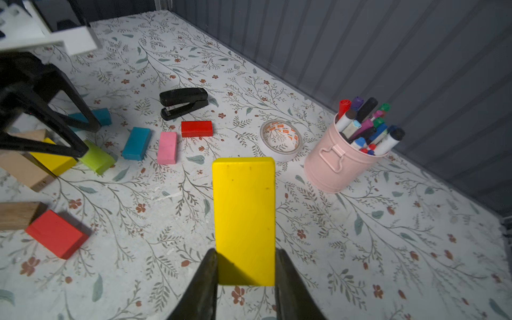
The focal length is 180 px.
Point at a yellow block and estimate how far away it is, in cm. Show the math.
Position in the image: (244, 177)
Edges: (243, 157), (245, 284)
Size in the image = sqrt((245 - 243)**2 + (284 - 157)**2) = 127 px
Physical size ~ 6.0 cm
Depth = focal length * physical size / size in the image = 180 * 6.0 / 127 = 8.5 cm
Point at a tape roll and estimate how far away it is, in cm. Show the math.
Position in the image: (280, 136)
Edges: (259, 139), (301, 143)
Size in the image = sqrt((301 - 259)**2 + (143 - 139)**2) = 42 px
Physical size ~ 9.2 cm
Depth = focal length * physical size / size in the image = 180 * 9.2 / 42 = 39.4 cm
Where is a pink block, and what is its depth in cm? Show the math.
Position in the image: (166, 157)
Edges: (166, 164), (167, 131)
Size in the image = sqrt((167 - 166)**2 + (164 - 131)**2) = 33 px
Physical size ~ 6.2 cm
Depth = focal length * physical size / size in the image = 180 * 6.2 / 33 = 33.8 cm
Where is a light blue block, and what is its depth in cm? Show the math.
Position in the image: (139, 138)
Edges: (131, 159), (143, 128)
Size in the image = sqrt((143 - 131)**2 + (159 - 128)**2) = 33 px
Physical size ~ 6.0 cm
Depth = focal length * physical size / size in the image = 180 * 6.0 / 33 = 32.7 cm
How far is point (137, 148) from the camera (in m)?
0.308
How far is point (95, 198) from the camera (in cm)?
26.6
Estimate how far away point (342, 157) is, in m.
0.274
